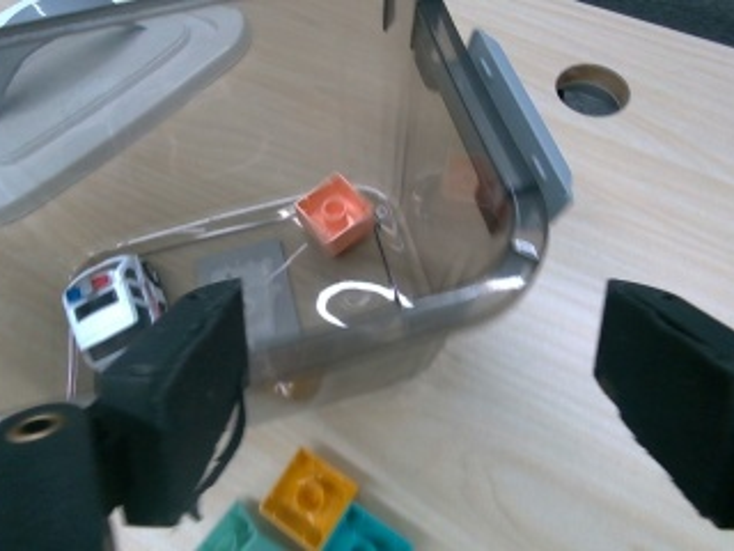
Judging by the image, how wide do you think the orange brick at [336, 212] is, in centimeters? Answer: 3.8 cm.
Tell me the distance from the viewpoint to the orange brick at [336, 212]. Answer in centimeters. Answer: 27.9 cm.
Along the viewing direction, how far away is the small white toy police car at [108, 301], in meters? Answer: 0.235 m.
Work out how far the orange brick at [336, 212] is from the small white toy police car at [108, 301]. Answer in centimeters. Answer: 12.3 cm.
